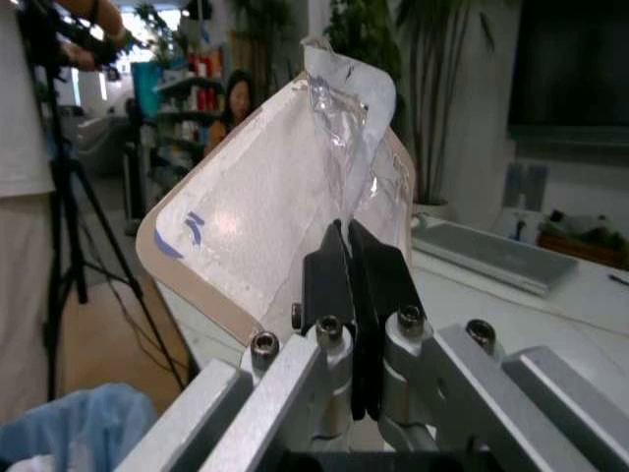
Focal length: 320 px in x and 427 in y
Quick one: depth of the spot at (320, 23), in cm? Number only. 296
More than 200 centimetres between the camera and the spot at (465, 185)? yes
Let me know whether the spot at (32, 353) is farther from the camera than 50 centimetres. yes
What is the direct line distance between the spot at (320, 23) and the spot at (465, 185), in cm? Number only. 170
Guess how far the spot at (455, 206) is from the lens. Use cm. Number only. 260
